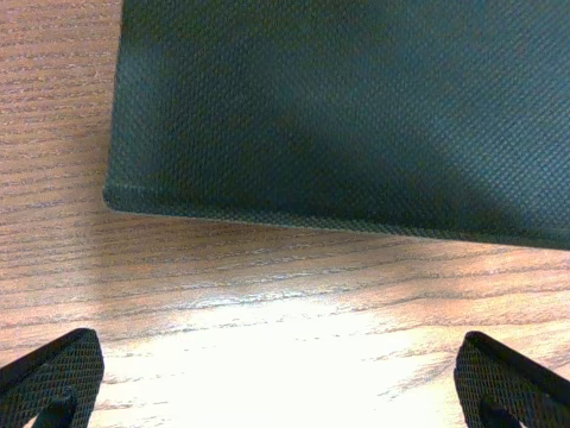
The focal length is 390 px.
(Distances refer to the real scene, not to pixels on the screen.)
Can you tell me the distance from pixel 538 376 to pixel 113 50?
0.503 feet

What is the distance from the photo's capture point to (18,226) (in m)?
0.133

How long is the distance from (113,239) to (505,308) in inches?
6.16

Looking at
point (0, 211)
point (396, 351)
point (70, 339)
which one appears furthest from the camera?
point (396, 351)

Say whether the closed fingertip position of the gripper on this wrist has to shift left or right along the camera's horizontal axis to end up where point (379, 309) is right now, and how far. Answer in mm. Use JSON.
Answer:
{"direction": "right", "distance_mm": 40}

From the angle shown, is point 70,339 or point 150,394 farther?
point 150,394

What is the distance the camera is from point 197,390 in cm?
14.3

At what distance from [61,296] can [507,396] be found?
0.138 m

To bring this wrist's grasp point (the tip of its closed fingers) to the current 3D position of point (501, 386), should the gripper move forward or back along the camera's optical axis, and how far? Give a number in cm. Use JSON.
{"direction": "back", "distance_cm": 1.8}

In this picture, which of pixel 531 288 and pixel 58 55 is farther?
pixel 531 288

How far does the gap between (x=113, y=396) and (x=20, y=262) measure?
59 millimetres

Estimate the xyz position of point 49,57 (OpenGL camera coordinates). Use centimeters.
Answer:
(-8.3, 5.5, -13.3)

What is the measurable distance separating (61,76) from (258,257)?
95mm

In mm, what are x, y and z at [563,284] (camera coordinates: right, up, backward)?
(116, -29, -162)

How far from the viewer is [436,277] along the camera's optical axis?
154 mm

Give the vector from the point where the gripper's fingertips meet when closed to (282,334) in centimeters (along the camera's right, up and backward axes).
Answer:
(0.2, -1.2, -5.2)

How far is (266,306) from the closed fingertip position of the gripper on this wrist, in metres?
0.051

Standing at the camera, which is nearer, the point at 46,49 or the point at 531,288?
the point at 46,49

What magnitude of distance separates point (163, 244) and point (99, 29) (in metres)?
0.080

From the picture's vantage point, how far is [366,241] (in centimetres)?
15.0

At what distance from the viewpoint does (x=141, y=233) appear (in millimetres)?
139

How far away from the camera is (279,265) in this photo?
0.479 ft

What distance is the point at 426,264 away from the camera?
15.4 cm

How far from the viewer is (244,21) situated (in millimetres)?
125

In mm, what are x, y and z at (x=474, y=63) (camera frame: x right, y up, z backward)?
(65, 52, -133)

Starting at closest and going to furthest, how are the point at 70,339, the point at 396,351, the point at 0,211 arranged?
the point at 70,339, the point at 0,211, the point at 396,351

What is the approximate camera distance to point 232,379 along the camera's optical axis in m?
0.145
